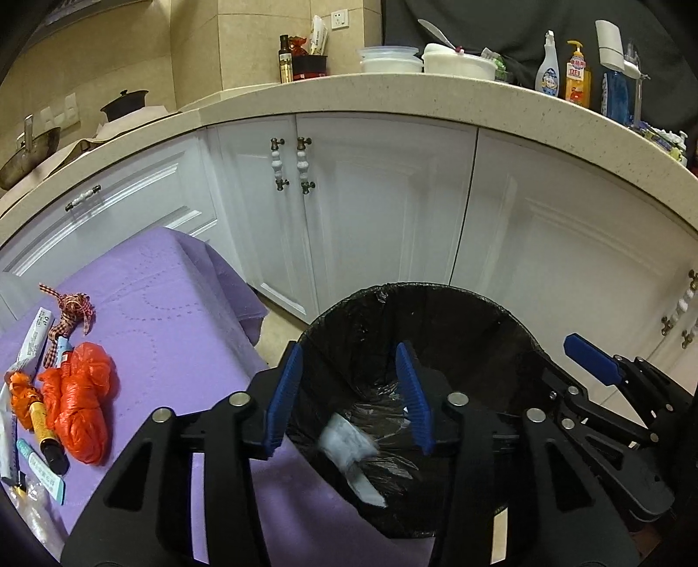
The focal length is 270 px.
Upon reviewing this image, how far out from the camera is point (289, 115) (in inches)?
17.54

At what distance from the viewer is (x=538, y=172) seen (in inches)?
10.34

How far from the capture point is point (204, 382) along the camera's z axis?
147mm

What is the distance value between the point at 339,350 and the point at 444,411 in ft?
0.81

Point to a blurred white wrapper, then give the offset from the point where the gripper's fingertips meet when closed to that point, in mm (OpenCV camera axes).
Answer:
(349, 445), offset (-1, 156, 144)

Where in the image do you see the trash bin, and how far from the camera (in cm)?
[436, 314], 33.0 cm

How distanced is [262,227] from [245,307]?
0.28 meters

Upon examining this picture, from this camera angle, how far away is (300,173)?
1.601 feet

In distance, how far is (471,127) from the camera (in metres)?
0.29

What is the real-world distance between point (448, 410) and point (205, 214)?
2.962 feet

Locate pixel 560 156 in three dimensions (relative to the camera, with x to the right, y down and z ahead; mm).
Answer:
(258, -155, 229)

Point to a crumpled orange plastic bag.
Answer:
(81, 401)

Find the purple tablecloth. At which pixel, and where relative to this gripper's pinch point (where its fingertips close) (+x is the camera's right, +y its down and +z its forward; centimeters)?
[166,314], offset (-16.0, -0.7, 6.2)

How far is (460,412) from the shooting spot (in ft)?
0.23

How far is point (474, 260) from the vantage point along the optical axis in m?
0.40

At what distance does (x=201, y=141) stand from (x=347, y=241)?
56.5 centimetres

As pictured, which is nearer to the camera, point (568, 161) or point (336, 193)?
point (568, 161)

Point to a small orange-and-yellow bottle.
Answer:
(37, 419)

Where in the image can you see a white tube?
[35, 340]

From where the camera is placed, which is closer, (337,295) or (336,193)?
(336,193)

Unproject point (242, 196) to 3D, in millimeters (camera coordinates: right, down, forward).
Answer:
(-311, -246, 703)

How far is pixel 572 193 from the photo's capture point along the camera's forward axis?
24.3 centimetres

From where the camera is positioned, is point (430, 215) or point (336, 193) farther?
point (336, 193)
